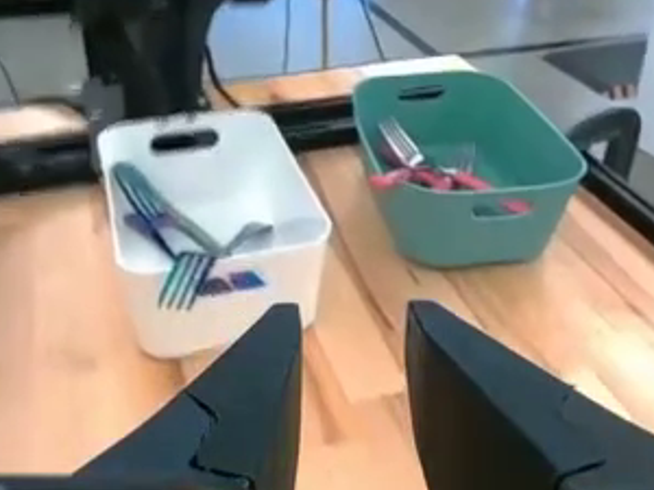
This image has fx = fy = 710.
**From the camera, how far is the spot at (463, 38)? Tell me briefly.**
The z-distance from the camera to the spot at (463, 38) is 323.8cm.

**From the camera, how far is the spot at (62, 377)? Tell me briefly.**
The z-distance from the camera to the spot at (62, 377) is 45.0cm.

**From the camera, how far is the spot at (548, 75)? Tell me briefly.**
The z-distance from the camera to the spot at (548, 75) is 291.1cm.

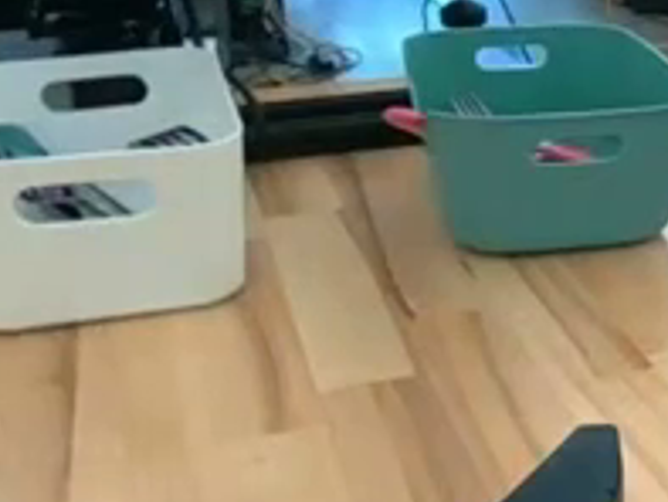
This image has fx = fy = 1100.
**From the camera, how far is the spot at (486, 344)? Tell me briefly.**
The z-distance from the camera to the spot at (486, 344) is 48.8cm.

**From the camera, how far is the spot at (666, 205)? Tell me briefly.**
The z-distance from the camera to the spot at (666, 205) is 55.9cm.

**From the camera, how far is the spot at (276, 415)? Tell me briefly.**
The z-distance from the camera to the spot at (276, 415) is 45.3cm.

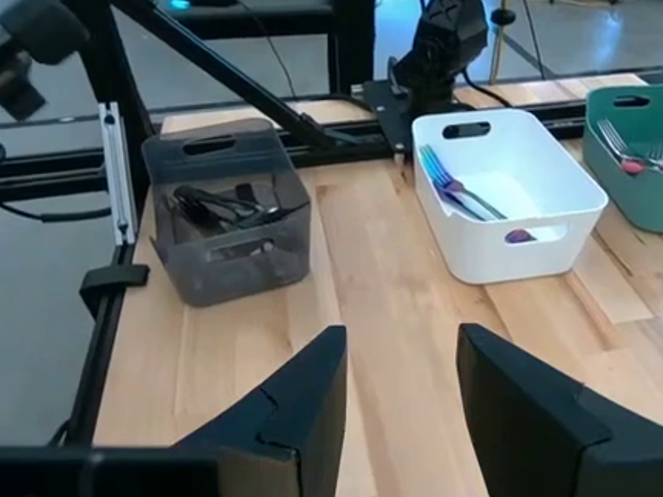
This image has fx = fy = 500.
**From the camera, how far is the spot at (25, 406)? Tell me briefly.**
The z-distance from the camera to the spot at (25, 406) is 135.4cm.

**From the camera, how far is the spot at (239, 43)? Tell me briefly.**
The z-distance from the camera to the spot at (239, 43) is 101.9cm.

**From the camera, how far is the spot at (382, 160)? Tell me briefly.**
The z-distance from the camera to the spot at (382, 160) is 63.8cm.

